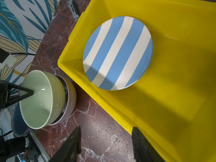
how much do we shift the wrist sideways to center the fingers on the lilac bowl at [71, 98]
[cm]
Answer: left 10.5 cm
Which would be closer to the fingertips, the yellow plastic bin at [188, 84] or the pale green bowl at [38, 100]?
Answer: the yellow plastic bin
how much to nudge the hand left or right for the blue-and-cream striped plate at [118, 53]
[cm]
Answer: right 4.0 cm
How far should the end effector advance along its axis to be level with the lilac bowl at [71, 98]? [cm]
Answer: approx. 17.1 cm
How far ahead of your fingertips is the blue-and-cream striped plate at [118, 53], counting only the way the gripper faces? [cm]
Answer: approx. 19.6 cm
